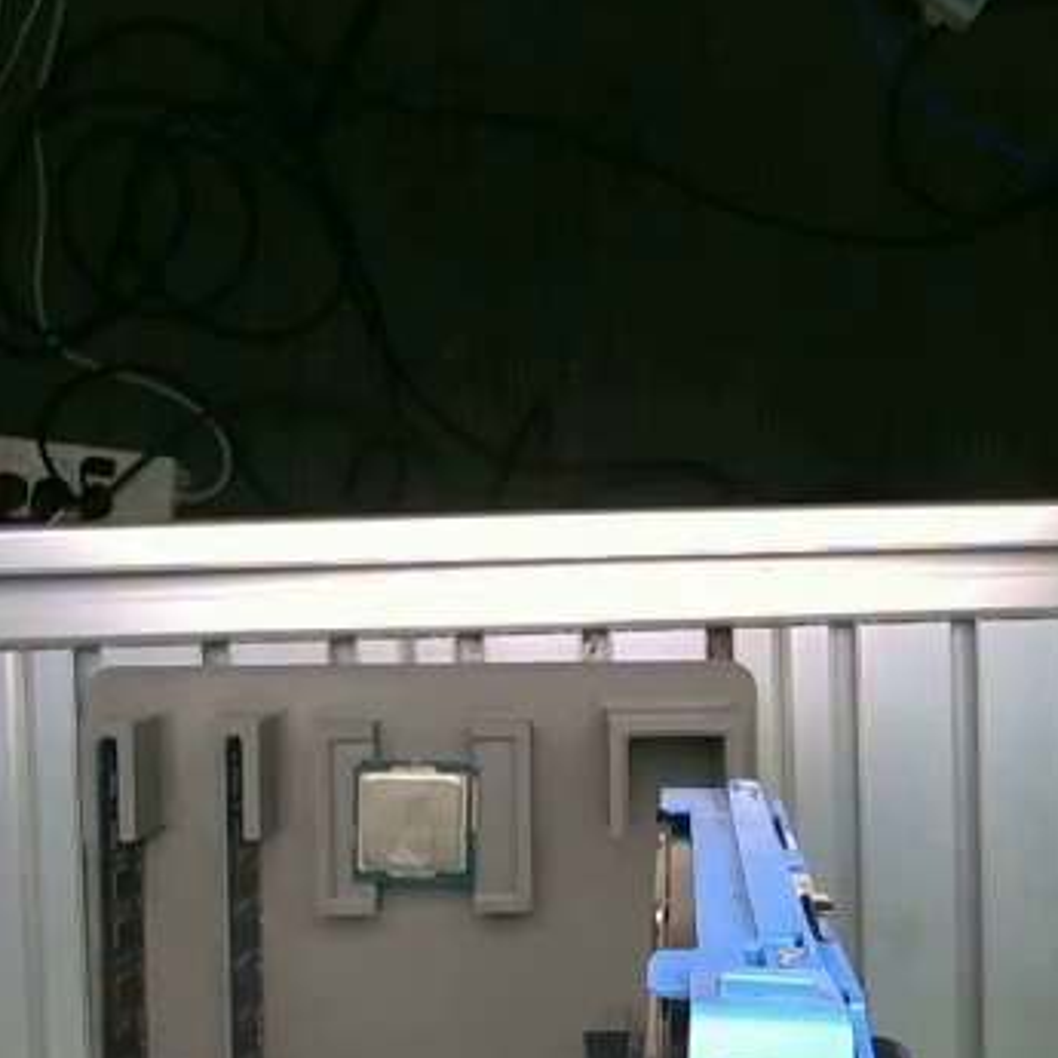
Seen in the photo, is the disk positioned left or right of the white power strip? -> right
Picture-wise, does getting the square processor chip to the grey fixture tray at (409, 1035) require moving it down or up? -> down
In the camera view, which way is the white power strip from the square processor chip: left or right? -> left
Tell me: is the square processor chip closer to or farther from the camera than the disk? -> farther
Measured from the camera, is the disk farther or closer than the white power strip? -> closer
